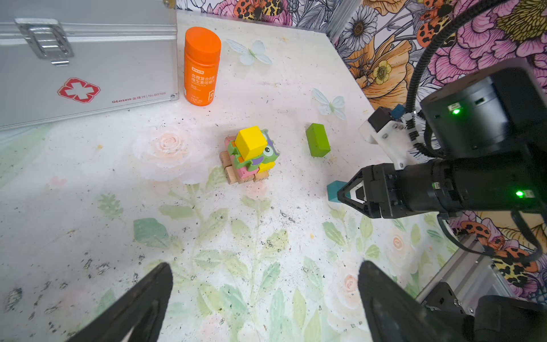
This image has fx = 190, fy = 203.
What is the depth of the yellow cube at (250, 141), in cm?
25.6
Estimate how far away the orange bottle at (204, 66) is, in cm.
27.9
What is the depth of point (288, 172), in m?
0.369
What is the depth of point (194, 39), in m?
0.269
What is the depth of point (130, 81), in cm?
27.2
